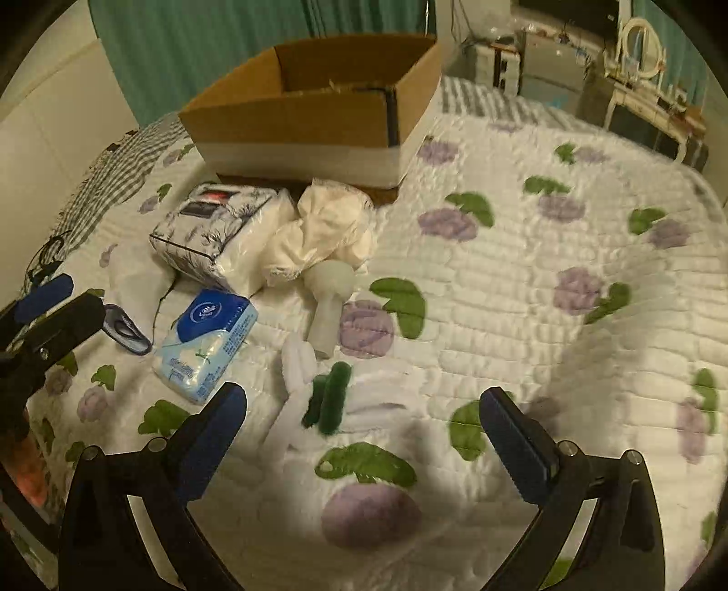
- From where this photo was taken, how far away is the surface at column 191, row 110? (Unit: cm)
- about 17.1 cm
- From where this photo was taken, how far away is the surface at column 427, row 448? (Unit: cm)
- about 13.6 cm
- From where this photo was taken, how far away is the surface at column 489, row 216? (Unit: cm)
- about 20.8 cm
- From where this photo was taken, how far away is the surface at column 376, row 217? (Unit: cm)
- about 22.8 cm
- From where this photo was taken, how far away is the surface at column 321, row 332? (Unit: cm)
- about 16.6 cm
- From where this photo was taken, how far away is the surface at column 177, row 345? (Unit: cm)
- about 14.6 cm
